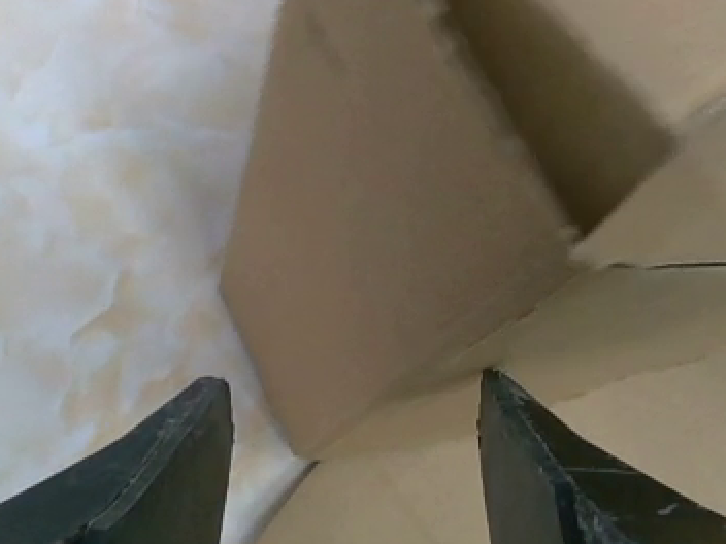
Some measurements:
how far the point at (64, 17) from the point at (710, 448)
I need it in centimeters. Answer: Looks like 27.7 cm.
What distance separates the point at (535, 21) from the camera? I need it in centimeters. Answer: The point at (535, 21) sits about 9.3 cm away.
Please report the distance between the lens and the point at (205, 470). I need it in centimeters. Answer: Roughly 12.4 cm.
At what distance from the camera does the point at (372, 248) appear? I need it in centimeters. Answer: The camera is 14.6 cm from the point at (372, 248).
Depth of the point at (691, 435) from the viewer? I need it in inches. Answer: About 11.8 in from the camera.
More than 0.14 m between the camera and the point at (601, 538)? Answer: no
